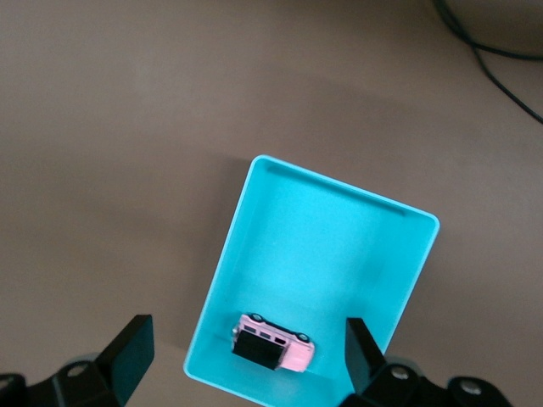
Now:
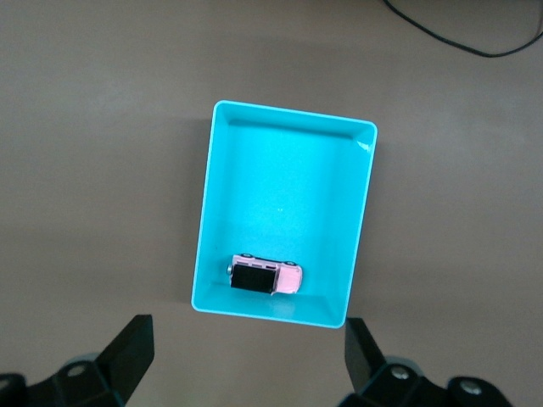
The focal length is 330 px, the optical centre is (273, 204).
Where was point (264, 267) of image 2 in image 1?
[272, 339]
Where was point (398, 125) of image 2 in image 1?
[462, 211]
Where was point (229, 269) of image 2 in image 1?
[234, 330]
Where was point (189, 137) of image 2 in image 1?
[221, 175]
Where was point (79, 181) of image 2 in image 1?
[97, 197]
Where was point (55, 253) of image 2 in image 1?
[60, 265]
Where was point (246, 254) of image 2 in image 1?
[256, 316]
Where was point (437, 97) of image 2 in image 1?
[518, 188]
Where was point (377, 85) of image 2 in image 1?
[449, 159]
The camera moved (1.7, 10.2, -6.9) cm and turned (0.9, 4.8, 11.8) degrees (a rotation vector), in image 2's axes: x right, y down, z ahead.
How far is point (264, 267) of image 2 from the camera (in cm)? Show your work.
In image 1: (272, 339)
Lens distortion: small
Corrected for the turn = (272, 339) rotated by (-0.9, -4.8, -11.8) degrees = (273, 345)
Shift in y = 345 - 267 = 78 px
Pixels from centre = 345 - 204 = 141 px
Depth = (focal length · move down - pixels from centre · move ahead) / shift = (330 · 10.2 - 141 · (-6.9)) / 78 = (3366 - (-972.9)) / 78 = 4338.9 / 78 = 55.6 cm
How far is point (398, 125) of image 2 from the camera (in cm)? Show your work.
In image 1: (462, 211)
Lens distortion: small
Corrected for the turn = (462, 211) rotated by (-0.9, -4.8, -11.8) degrees = (425, 181)
Shift in y = 181 - 125 = 56 px
Pixels from centre = 181 - 204 = -23 px
Depth = (focal length · move down - pixels from centre · move ahead) / shift = (330 · 10.2 - (-23) · (-6.9)) / 56 = (3366 - 158.7) / 56 = 3207.3 / 56 = 57.3 cm
